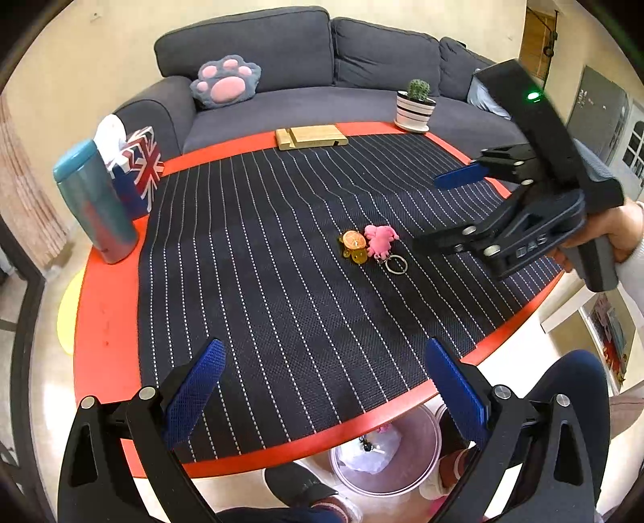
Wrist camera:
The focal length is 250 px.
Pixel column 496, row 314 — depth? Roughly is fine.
22 cm

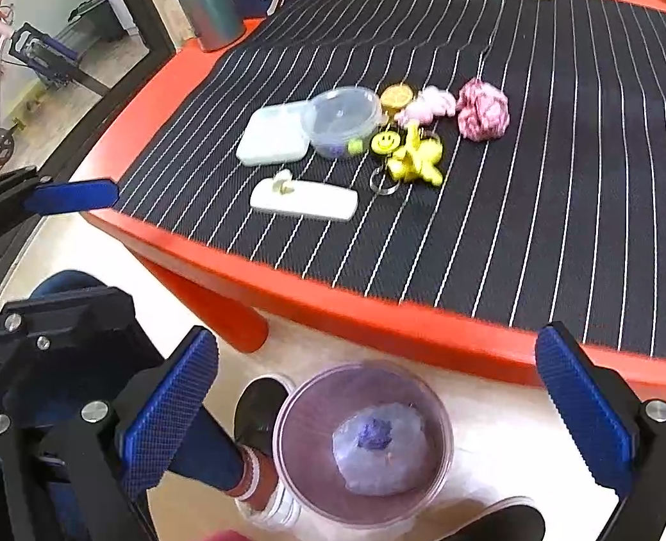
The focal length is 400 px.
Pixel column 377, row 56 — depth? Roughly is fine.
32 cm

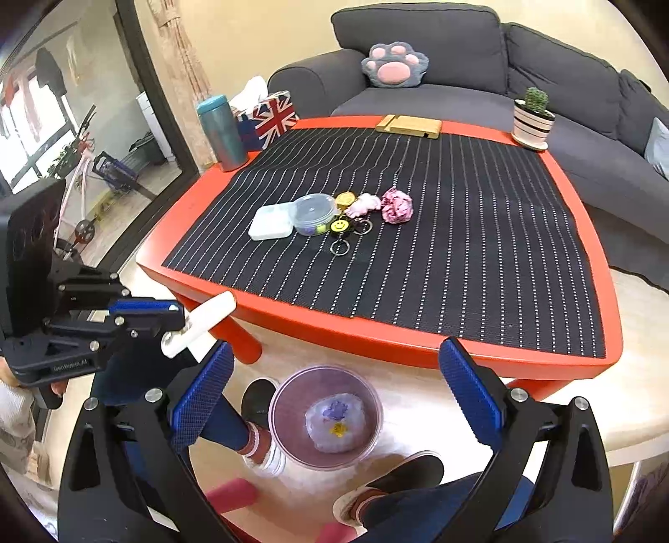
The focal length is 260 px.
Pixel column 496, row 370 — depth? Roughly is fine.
19 cm

